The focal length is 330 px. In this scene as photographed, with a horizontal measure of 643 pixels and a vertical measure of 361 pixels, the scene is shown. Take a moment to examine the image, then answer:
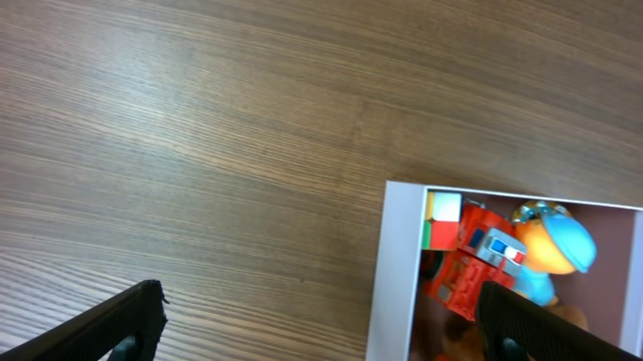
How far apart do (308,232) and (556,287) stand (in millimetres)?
259

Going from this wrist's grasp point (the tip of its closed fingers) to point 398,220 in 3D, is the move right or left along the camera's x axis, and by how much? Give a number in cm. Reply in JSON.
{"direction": "right", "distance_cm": 6.4}

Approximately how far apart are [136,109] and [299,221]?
0.591ft

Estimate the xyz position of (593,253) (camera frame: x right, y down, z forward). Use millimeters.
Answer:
(212, 56, 252)

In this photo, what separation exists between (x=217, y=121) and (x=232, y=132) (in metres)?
0.017

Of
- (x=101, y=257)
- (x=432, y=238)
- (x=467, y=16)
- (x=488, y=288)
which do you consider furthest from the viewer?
(x=467, y=16)

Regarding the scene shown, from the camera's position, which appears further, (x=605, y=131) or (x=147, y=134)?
(x=605, y=131)

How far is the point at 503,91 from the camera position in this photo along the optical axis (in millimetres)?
329

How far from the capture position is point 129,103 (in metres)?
0.292

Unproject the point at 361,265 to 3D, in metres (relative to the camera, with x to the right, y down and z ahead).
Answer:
(0.038, 0.082, 0.319)

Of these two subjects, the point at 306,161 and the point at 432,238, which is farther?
the point at 306,161

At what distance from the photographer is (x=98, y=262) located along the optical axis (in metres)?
0.293

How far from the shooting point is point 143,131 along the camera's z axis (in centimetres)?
29.4

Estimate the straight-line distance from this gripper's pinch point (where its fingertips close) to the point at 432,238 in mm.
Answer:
198

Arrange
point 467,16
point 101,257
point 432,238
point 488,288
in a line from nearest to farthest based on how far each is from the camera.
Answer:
point 488,288 < point 432,238 < point 101,257 < point 467,16

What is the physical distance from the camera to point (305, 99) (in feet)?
1.011

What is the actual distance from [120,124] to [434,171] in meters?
0.298

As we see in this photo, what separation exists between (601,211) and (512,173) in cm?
7.8

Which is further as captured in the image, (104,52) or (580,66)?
(580,66)

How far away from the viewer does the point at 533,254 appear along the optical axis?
0.261m

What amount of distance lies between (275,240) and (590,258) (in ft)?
0.851

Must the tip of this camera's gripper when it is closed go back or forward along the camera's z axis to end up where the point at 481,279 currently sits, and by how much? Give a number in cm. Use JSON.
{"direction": "forward", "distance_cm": 16.3}

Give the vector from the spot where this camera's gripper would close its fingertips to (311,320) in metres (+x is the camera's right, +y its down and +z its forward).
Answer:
(-0.009, 0.101, 0.220)

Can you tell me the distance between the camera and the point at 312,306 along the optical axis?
0.315 meters

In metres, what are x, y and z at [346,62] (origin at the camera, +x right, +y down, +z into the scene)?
(0.023, -0.113, 0.311)

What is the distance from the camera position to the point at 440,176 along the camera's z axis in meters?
0.324

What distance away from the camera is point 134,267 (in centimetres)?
29.7
